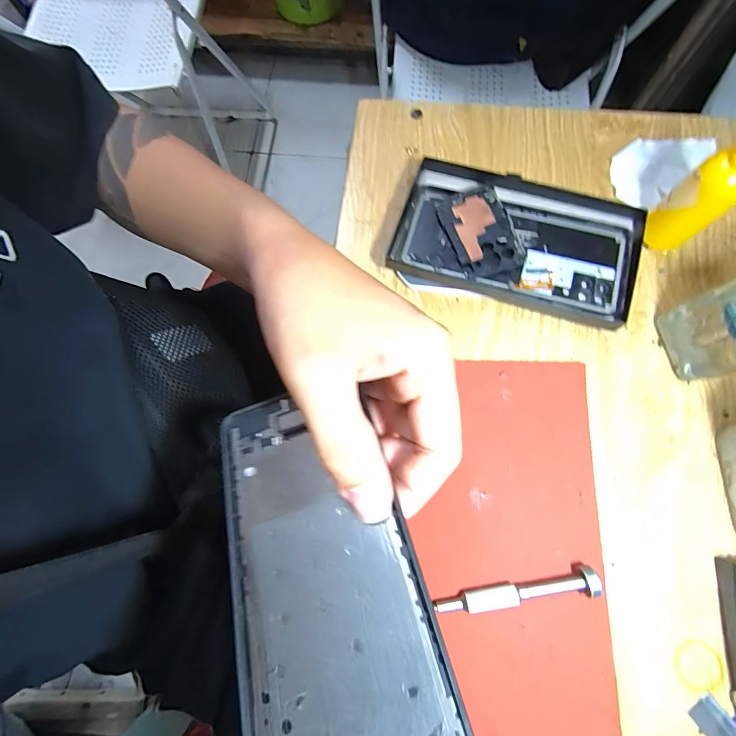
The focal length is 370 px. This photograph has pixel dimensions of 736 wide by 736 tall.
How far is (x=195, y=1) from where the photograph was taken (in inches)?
36.51

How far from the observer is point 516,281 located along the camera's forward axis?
274 millimetres

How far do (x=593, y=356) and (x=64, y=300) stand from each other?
0.375 meters

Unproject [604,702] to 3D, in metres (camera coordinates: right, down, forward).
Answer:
(0.138, 0.196, 0.216)

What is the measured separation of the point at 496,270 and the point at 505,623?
235 mm

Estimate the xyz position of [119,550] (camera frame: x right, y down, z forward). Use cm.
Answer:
(-15.8, 11.6, 23.6)

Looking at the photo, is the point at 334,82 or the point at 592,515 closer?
the point at 592,515

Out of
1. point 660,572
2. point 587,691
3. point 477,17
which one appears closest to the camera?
point 587,691

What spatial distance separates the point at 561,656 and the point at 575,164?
0.370 meters

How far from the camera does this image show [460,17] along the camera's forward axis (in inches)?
24.64

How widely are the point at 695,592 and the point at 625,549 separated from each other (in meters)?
0.047

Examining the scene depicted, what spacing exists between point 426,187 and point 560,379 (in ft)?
0.596

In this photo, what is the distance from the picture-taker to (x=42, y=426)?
256mm

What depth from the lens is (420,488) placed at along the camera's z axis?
154 millimetres

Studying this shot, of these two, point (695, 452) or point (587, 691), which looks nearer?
point (587, 691)

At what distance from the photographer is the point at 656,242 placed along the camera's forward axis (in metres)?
0.288

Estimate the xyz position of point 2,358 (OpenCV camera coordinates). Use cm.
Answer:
(-22.6, -0.6, 22.9)

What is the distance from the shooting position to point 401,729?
0.116 meters

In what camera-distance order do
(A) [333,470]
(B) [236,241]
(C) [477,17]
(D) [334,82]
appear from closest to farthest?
(A) [333,470], (B) [236,241], (C) [477,17], (D) [334,82]

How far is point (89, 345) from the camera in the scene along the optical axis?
0.899ft

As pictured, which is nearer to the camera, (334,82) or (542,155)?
(542,155)

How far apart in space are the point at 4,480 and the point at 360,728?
0.843 feet

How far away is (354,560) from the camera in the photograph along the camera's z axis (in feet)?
0.465
